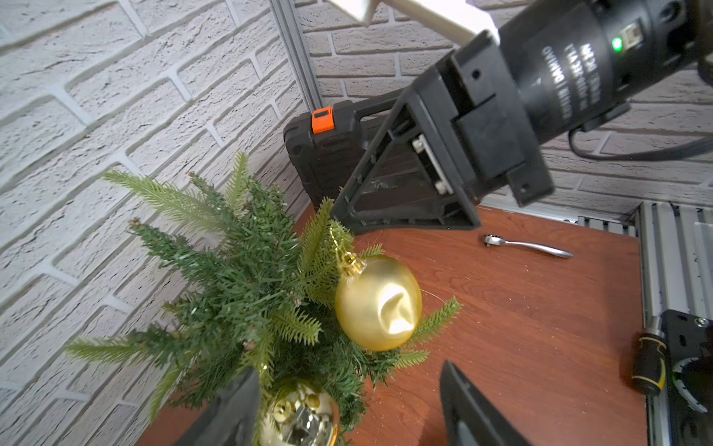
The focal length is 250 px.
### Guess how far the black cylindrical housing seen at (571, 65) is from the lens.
About 10.2 cm

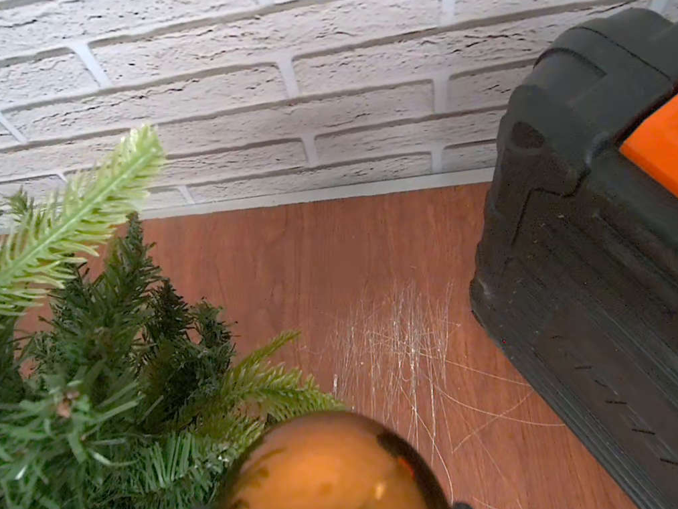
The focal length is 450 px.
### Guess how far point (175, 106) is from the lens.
About 44.5 cm

